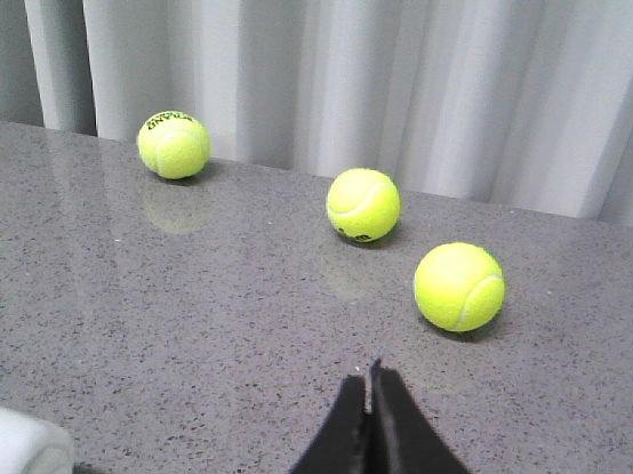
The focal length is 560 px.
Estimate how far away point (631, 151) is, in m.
0.637
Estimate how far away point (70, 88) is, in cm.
64.4
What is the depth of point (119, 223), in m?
0.496
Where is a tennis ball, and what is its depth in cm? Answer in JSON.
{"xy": [174, 142], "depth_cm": 54.4}
